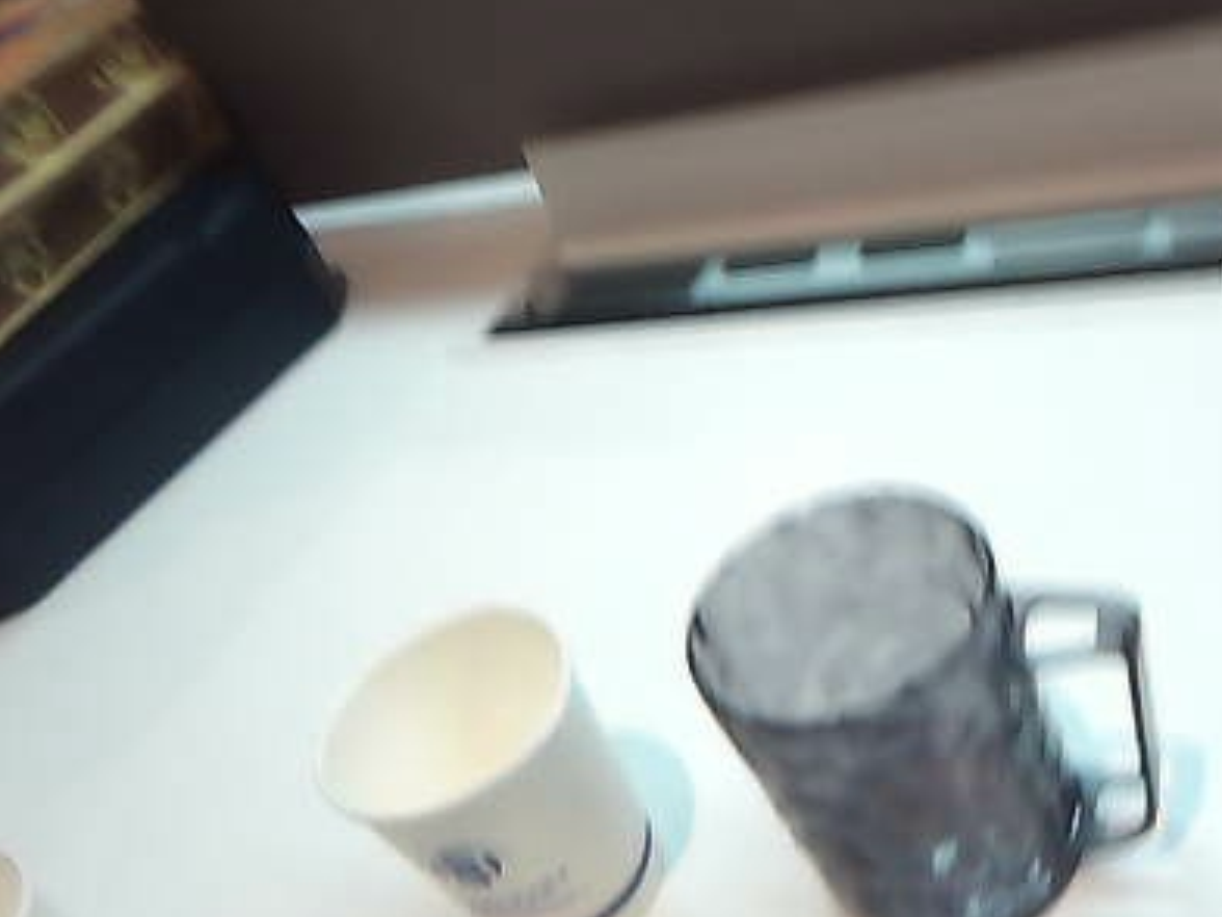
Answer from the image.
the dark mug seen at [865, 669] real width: 88 millimeters.
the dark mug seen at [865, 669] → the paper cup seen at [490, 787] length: 109 millimeters.
